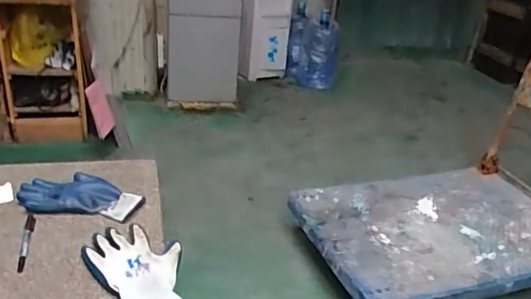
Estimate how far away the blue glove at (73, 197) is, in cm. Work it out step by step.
Edges: (19, 187), (144, 202)
True size across the view ≈ 23.3 cm
Size in the image = √((144 - 19)² + (202 - 187)²) = 126 px
Focal length ≈ 500 px
Distance from the camera = focal length × true size / size in the image = 500 × 23.3 / 126 = 92.5 cm
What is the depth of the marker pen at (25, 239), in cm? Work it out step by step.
Edges: (32, 214), (19, 273)
True size across the view ≈ 9.7 cm
Size in the image = √((32 - 19)² + (273 - 214)²) = 60 px
Distance from the camera = focal length × true size / size in the image = 500 × 9.7 / 60 = 80.8 cm
